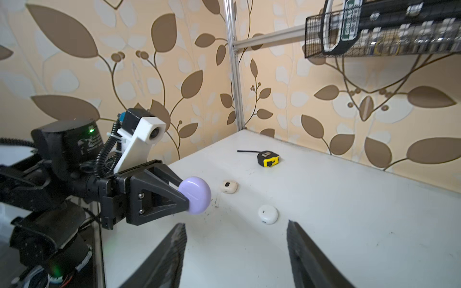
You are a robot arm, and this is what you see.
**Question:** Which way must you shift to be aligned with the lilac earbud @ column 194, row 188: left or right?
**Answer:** Left.

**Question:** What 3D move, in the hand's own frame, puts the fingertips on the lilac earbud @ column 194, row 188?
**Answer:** Left by 5.7 centimeters / down by 6.9 centimeters / forward by 11.2 centimeters.

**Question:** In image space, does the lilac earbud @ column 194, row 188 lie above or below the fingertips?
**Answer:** Above.

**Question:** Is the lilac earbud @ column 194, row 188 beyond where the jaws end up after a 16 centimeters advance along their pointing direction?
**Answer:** No.

